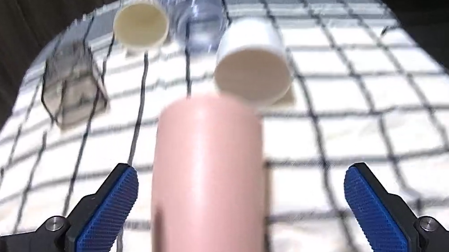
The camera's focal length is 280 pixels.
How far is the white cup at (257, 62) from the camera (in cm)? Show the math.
Actual size ≈ 5.9 cm
Endpoints: (216, 62), (287, 62)
Size in pixels = 287 - 216 = 71 px
Depth = focal length · actual size / size in pixels = 280 · 5.9 / 71 = 23.3 cm
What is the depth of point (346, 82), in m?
0.268
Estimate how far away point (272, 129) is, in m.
0.237
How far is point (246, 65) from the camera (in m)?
0.231
